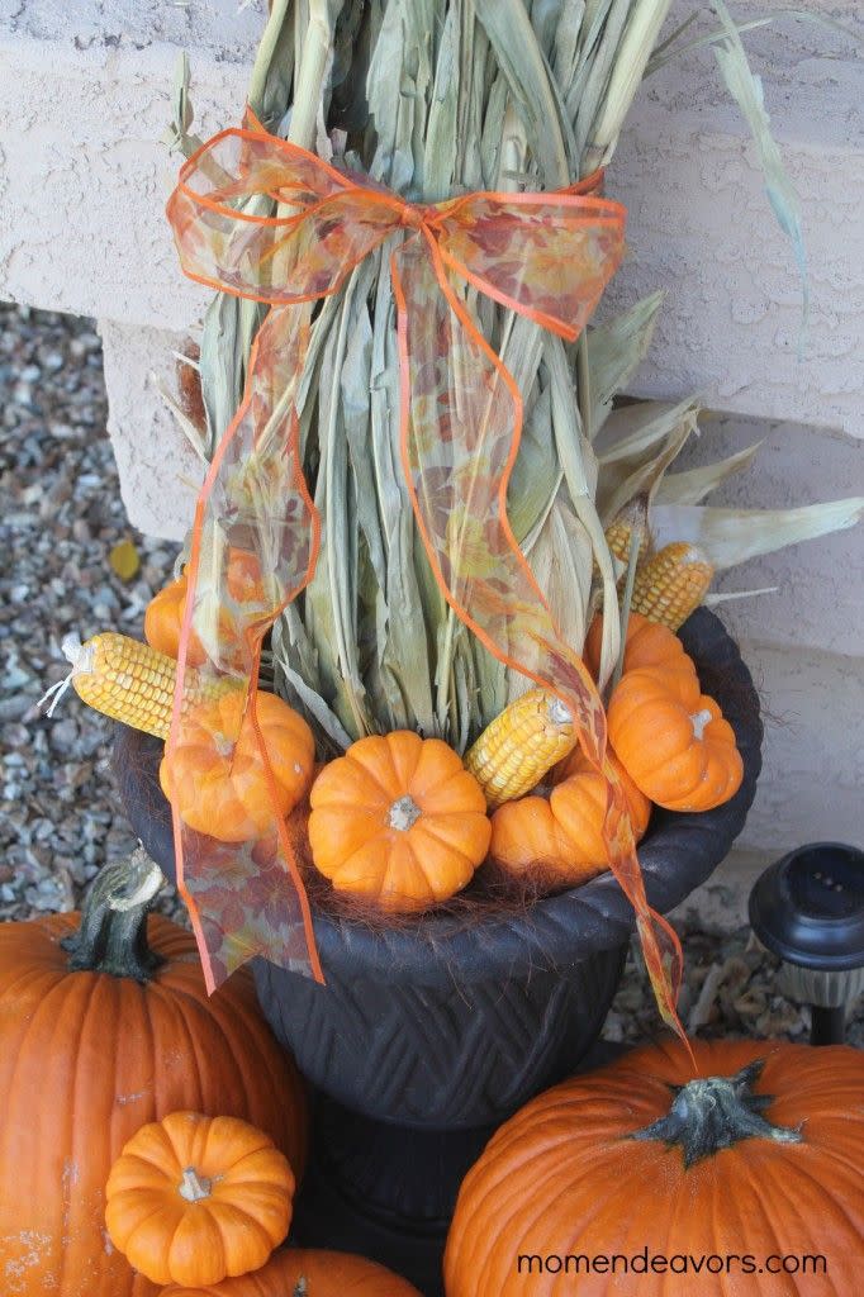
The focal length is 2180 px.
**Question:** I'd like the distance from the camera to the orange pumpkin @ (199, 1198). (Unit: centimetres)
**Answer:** Approximately 108.2 cm.

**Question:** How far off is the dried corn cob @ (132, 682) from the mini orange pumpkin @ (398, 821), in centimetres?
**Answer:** Approximately 15.7 cm.

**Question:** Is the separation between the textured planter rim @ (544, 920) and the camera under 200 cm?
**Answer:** Yes.

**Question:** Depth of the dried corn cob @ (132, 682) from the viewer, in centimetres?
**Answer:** Approximately 107.8 cm.

